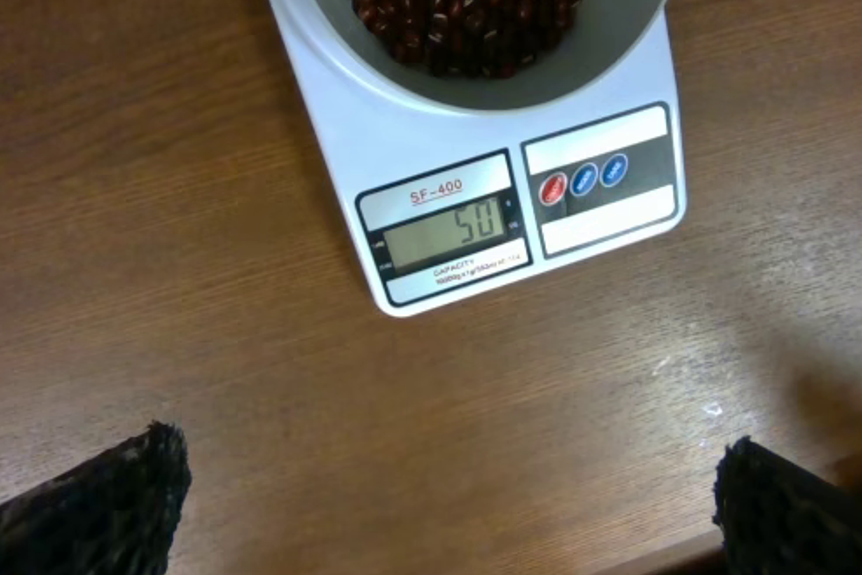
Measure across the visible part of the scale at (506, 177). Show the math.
Real size ~ 15.6 cm
Opposite edges: (318, 133), (679, 128)
Size in the image = sqrt((679 - 318)**2 + (133 - 128)**2) = 361 px
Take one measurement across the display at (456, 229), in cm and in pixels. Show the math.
Real size ~ 5.1 cm
Opposite edges: (388, 251), (500, 216)
Size in the image = sqrt((500 - 388)**2 + (251 - 216)**2) = 117 px
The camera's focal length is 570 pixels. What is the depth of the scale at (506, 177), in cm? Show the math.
Depth = focal length * real size / size in the image = 570 * 15.6 / 361 = 24.6 cm
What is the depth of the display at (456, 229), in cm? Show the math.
Depth = focal length * real size / size in the image = 570 * 5.1 / 117 = 24.8 cm
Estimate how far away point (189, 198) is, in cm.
24.6
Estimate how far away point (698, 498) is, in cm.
33.6
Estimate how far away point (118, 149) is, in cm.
23.6
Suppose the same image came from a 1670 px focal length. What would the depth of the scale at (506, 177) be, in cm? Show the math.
Depth = focal length * real size / size in the image = 1670 * 15.6 / 361 = 72.2 cm
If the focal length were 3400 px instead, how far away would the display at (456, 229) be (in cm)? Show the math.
Depth = focal length * real size / size in the image = 3400 * 5.1 / 117 = 148.2 cm
